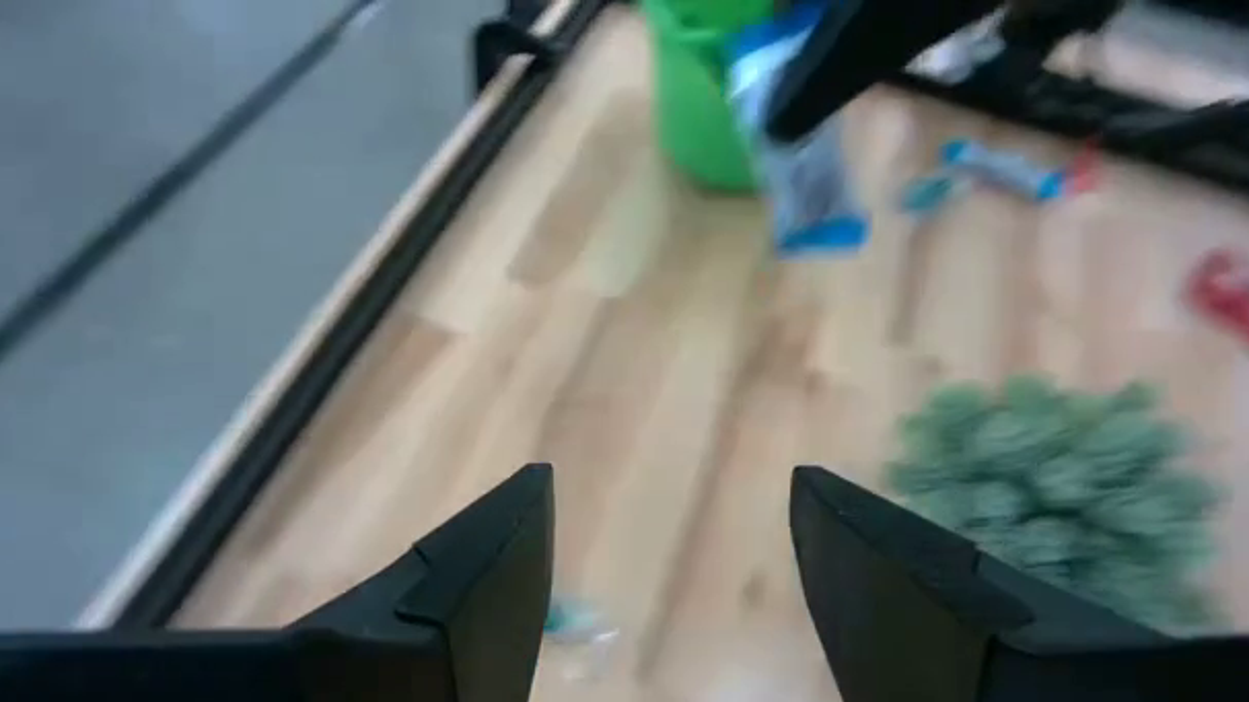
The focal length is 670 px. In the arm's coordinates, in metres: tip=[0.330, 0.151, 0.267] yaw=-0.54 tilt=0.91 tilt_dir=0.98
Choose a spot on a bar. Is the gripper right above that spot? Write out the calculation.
Bar: at (799, 169)
Going straight down, the gripper lands at: (603, 697)
Error right in the picture ≈ 0.050 m
Error up in the picture ≈ 0.123 m
Picture right, in the arm's axes = (cos(yaw), sin(yaw)) = (cos(-0.54), sin(-0.54)) = (0.858, -0.514)
Picture up, in the arm's axes = (-sin(yaw), cos(yaw)) = (0.514, 0.858)
Move = error right · picture right + error up · picture up = 0.050 · (0.858, -0.514) + 0.123 · (0.514, 0.858) = (0.106, 0.080) m
New position = tip + move = (0.330, 0.151) + (0.106, 0.080) = (0.436, 0.231) m
Distance to move = √(0.106² + 0.080²) = 0.133 m
Lined up (within 0.02 m)? 0.133 ≥ 0.02, so no
